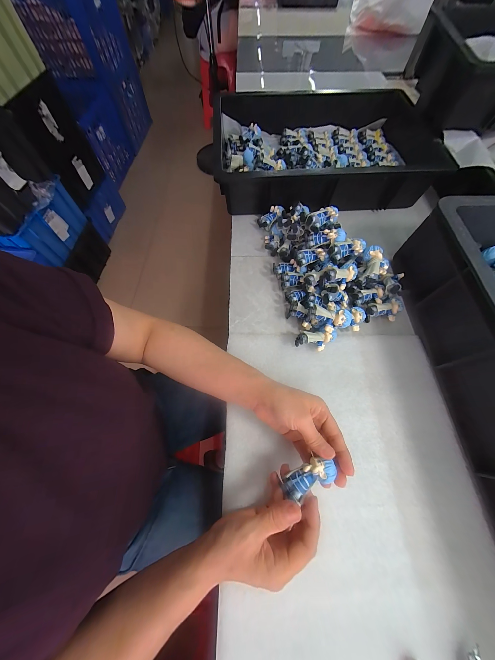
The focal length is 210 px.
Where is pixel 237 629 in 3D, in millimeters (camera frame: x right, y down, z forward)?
(-11, 309, 222)

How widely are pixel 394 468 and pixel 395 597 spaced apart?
0.122m

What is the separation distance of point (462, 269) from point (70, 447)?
1.555 ft

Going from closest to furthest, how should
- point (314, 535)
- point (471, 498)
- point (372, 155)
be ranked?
1. point (314, 535)
2. point (471, 498)
3. point (372, 155)

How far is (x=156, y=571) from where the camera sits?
22.8cm

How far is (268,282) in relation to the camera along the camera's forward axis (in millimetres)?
399

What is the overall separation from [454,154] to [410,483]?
59.4 centimetres

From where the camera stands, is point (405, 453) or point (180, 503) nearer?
point (405, 453)

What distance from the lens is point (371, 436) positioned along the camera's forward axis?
0.293 metres

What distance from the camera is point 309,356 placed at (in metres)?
0.339

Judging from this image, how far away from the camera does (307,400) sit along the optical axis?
255 millimetres

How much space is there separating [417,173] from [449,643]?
2.095ft

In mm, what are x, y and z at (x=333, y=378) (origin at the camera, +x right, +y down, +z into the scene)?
(129, 74, 323)

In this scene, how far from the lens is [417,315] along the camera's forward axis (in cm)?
35.4

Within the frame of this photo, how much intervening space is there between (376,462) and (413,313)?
9.56 inches

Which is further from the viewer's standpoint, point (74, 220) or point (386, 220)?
point (74, 220)

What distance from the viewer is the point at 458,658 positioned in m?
0.209

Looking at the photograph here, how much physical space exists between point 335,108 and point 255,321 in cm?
62.0

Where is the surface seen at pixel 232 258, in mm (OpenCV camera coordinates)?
(-30, -141, 424)

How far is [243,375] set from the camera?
0.275 m

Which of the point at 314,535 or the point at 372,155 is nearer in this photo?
the point at 314,535

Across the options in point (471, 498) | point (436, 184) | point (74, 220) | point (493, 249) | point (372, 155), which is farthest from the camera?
point (74, 220)

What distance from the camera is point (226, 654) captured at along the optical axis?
214 mm
